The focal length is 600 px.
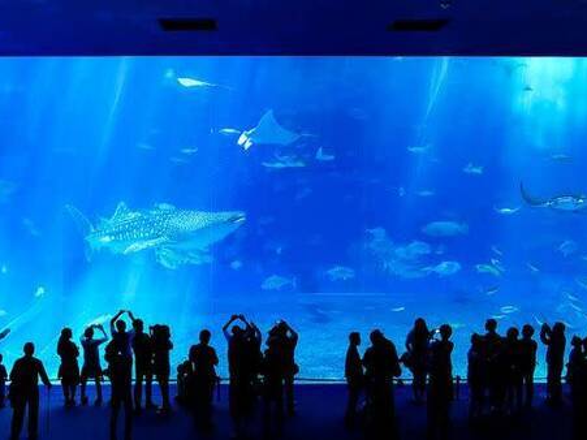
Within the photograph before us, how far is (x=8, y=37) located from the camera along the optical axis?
23.6 feet

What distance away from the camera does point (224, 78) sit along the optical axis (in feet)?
168

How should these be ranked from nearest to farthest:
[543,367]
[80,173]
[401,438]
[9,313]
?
[401,438], [543,367], [9,313], [80,173]

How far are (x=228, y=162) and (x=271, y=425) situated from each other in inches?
1743

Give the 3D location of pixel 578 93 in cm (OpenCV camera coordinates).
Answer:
(2014, -896, 4252)

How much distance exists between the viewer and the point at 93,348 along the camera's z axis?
6864 mm

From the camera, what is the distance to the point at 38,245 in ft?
156

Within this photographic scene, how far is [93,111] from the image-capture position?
186 ft

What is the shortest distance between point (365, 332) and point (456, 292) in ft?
31.9

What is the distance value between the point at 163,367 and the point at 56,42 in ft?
13.9

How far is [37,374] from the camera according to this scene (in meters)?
5.32

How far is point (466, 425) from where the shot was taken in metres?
5.96

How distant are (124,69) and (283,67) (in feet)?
42.6

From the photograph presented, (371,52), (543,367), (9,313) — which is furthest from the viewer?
(9,313)

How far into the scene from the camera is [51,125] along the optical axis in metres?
60.2

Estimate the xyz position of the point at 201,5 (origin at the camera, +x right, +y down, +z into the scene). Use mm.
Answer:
(-912, -2114, 5962)

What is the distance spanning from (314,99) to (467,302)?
18599mm

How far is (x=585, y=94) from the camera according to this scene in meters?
42.5

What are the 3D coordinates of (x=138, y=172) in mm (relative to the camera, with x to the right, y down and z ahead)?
(-14066, -4316, 54890)

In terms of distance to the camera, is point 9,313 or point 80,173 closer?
point 9,313

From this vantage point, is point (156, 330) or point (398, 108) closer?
point (156, 330)

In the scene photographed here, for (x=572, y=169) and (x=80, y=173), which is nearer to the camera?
(x=572, y=169)

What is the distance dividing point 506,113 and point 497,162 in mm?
5951
